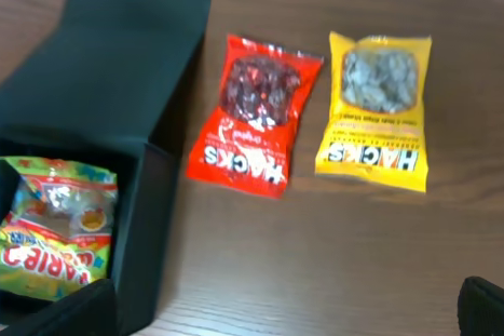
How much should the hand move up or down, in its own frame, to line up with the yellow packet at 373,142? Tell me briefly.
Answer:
Shift 4.4cm down.
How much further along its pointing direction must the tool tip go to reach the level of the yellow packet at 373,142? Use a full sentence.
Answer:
The fingertips would draw even with the yellow packet at 373,142 after a forward move of 26.7cm.
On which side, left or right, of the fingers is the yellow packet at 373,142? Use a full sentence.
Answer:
To center on the yellow packet at 373,142, the arm must translate right.
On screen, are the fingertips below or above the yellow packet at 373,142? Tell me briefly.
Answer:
In the picture, the fingertips are below the yellow packet at 373,142.
